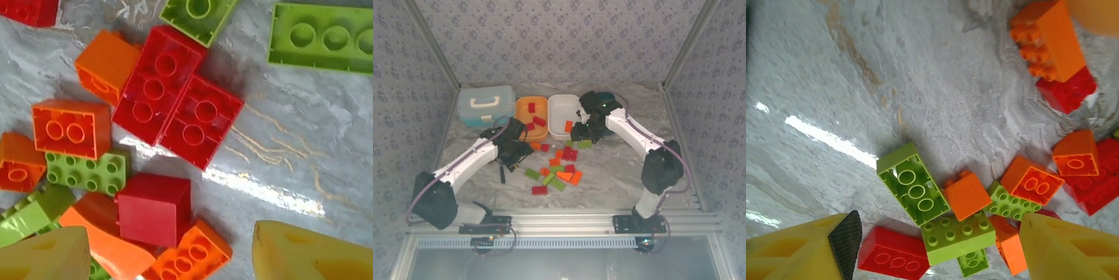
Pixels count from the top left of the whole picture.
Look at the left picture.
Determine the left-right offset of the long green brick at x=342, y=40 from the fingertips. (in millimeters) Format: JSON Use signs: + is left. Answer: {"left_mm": -87}
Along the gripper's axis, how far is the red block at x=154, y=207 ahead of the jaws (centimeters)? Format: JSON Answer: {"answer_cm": 10.1}
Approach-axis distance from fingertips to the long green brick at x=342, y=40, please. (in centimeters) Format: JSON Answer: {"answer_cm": 10.6}
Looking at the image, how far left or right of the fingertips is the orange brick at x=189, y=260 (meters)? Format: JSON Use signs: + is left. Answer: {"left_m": -0.014}
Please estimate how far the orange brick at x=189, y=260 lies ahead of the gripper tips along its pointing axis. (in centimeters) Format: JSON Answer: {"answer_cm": 10.5}
